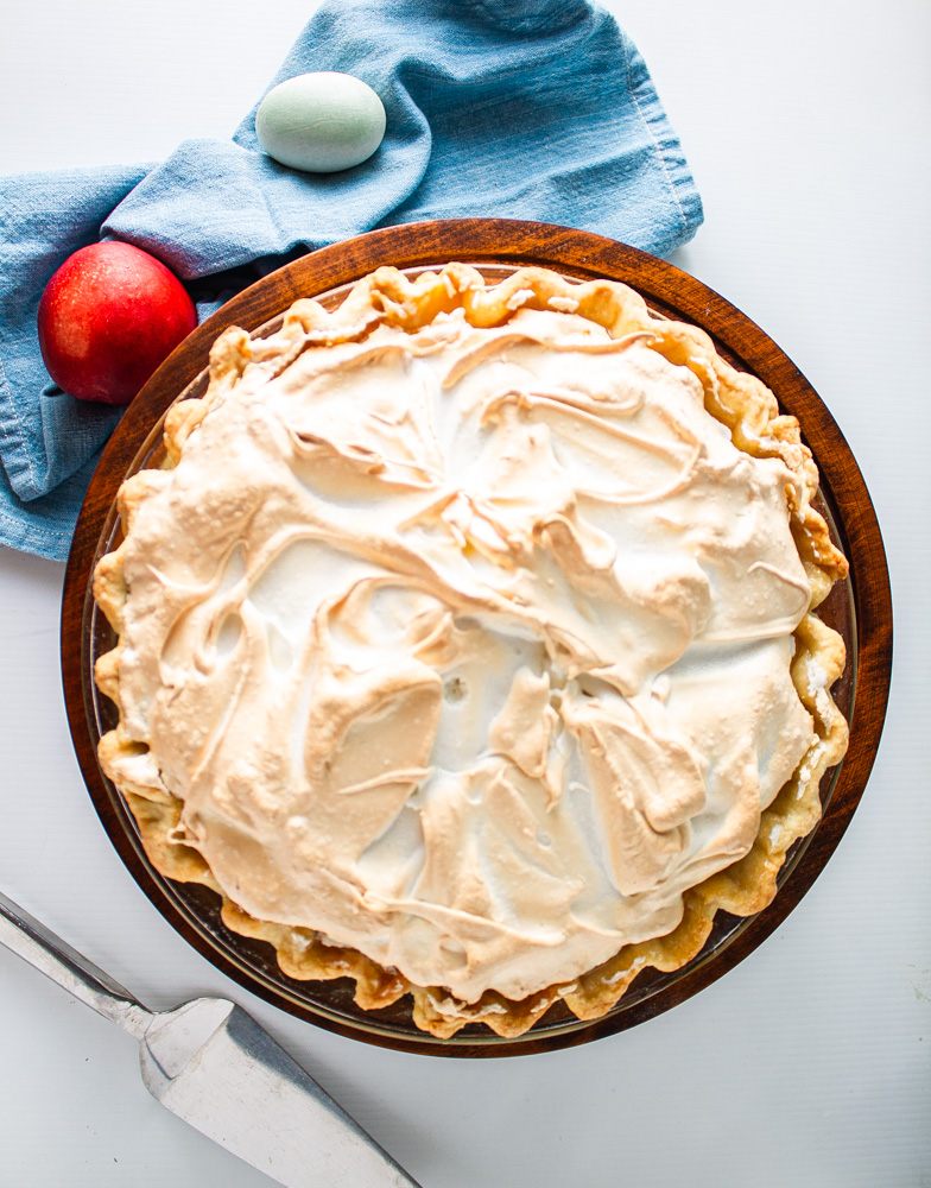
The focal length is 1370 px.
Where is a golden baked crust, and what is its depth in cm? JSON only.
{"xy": [806, 674], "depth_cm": 50.8}
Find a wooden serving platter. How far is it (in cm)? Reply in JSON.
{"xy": [840, 611], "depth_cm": 55.4}
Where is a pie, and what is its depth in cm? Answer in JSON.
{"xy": [474, 644], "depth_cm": 45.2}
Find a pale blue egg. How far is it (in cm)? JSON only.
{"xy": [321, 121], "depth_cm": 56.5}
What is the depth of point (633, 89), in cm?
59.3
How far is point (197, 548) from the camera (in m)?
0.468
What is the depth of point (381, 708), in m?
0.450
